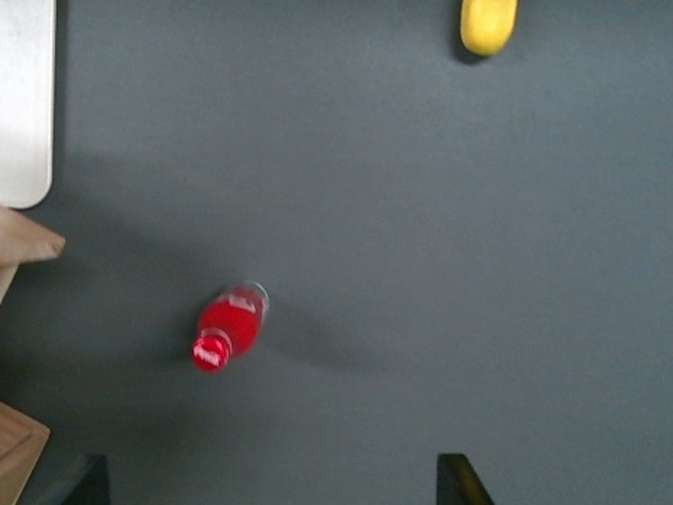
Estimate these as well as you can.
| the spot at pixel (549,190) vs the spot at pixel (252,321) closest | spot at pixel (252,321) |
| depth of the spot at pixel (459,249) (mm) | 608 |
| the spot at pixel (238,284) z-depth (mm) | 603 |
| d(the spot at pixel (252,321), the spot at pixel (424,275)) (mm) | 202 |
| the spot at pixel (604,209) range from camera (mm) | 609 |
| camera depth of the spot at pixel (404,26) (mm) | 577 |
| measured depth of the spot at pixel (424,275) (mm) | 610 |
